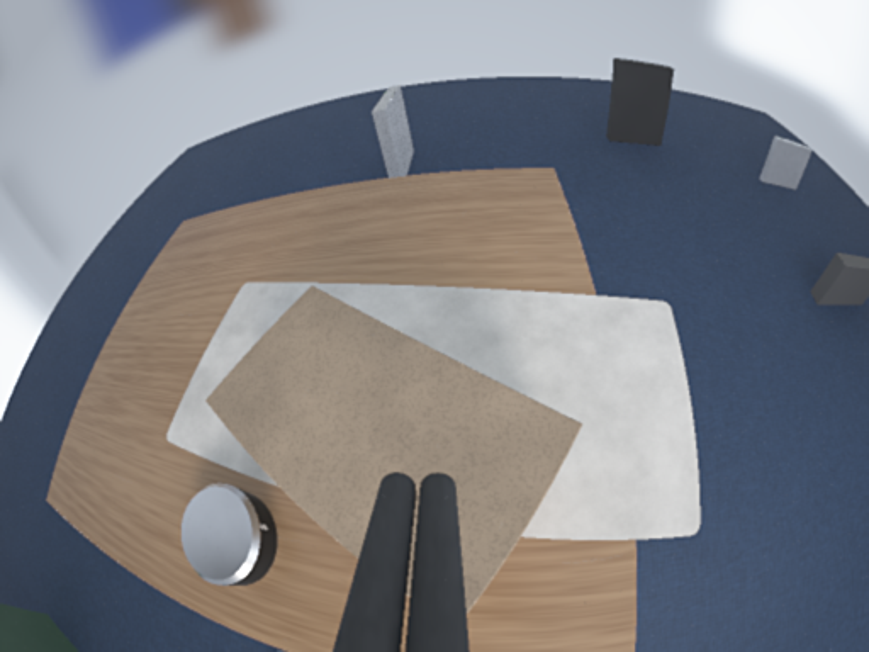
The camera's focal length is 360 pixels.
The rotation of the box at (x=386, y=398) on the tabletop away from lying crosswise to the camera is 35°.
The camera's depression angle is 52°.
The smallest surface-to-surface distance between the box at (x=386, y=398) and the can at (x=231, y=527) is 4.1 centimetres.
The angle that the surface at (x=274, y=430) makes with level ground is 0°.
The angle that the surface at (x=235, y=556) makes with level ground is 0°.
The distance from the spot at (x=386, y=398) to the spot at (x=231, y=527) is 17.0 centimetres.
